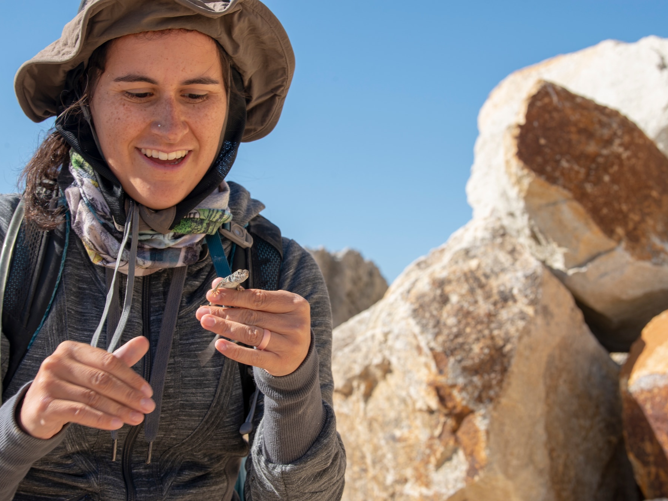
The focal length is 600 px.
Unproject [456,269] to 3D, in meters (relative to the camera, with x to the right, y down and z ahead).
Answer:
(0.66, 0.10, 3.22)

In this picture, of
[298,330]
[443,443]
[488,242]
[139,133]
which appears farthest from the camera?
[488,242]

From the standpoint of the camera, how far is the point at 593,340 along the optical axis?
332cm

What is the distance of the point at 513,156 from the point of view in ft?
11.2

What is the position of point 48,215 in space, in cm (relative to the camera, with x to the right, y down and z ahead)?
(-85, -10, 178)

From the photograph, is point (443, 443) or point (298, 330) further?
point (443, 443)

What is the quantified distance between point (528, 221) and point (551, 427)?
45.5 inches

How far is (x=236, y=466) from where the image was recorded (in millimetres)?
1976

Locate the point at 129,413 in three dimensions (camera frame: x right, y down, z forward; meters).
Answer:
(-0.44, 0.35, 1.27)

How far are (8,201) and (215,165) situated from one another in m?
0.65

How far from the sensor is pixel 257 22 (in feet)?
6.21

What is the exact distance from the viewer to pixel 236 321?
1398 millimetres

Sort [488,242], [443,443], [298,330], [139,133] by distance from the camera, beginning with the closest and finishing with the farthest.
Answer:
[298,330] → [139,133] → [443,443] → [488,242]

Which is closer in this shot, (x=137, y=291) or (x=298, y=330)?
(x=298, y=330)

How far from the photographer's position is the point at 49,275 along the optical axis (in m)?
1.70

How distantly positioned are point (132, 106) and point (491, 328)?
2011mm

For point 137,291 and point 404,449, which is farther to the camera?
point 404,449

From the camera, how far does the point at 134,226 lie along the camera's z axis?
172cm

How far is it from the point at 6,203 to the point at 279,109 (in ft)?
3.15

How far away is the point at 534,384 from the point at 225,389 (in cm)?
172

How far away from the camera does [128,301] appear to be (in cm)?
169

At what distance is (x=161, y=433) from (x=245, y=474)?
46 cm

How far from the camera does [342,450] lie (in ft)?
5.95
